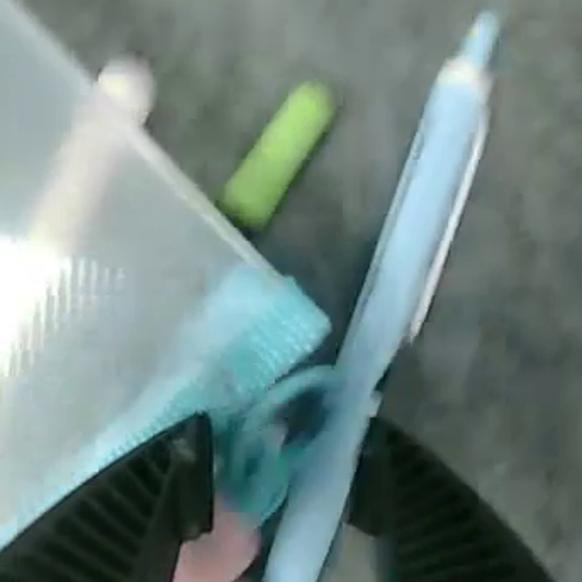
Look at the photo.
need width of the green marker
(in centimetres) Answer: Approximately 1.0 cm.
What's the depth to the green marker, in centimetres? Answer: Close to 14.3 cm.
Q: distance between the green marker seen at [279, 153] and the blue pen seen at [397, 255], in centimetres? Answer: Roughly 3.0 cm.
Can u tell how long the green marker is
(in centimetres) Answer: It's about 3.2 cm long.
